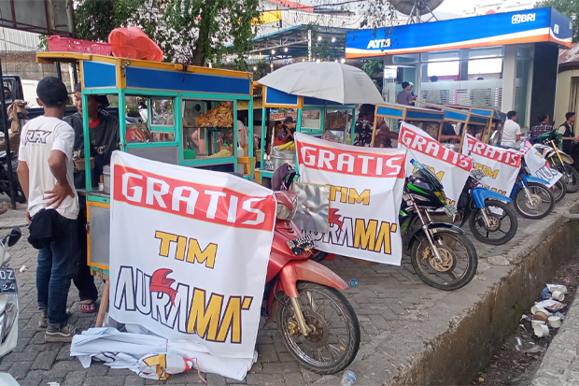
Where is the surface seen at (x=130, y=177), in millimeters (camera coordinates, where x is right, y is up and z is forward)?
(-1052, 105, 3023)

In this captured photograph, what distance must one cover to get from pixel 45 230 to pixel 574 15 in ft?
83.2

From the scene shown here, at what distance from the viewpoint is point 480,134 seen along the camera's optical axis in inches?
377

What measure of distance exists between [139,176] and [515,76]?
43.0 feet

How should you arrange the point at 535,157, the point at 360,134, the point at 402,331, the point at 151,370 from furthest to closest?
the point at 360,134, the point at 535,157, the point at 402,331, the point at 151,370

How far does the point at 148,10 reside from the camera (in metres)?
8.34

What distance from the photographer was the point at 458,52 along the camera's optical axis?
46.5 ft

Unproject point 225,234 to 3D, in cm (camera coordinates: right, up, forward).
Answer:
(-38, -24, 271)

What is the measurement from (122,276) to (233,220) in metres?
1.00

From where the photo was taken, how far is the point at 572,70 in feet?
48.2

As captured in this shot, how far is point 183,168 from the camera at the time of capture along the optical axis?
2863mm

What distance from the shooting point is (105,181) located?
345 centimetres

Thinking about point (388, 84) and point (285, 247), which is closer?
point (285, 247)

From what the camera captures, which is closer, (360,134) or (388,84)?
(360,134)

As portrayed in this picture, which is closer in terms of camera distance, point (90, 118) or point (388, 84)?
point (90, 118)

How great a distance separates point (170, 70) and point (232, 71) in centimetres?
72

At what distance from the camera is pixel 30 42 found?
1883cm

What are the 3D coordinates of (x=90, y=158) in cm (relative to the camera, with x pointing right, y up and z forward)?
(-161, 28, 370)

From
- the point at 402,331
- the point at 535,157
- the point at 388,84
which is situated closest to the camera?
the point at 402,331

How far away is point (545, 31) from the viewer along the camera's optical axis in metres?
11.8

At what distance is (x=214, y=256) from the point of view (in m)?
2.75

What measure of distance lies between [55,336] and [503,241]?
5.14 m

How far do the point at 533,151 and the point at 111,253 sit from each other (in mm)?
7279
